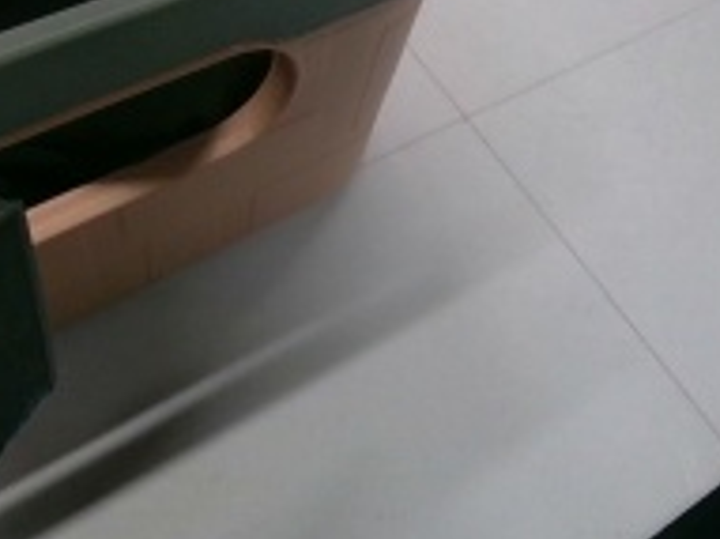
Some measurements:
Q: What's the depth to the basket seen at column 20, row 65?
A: About 9.4 cm
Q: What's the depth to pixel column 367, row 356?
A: About 17.6 cm
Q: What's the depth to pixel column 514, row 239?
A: About 19.5 cm
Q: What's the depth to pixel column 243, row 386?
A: About 16.9 cm
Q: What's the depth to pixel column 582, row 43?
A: About 22.8 cm
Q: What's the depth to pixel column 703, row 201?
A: About 20.8 cm
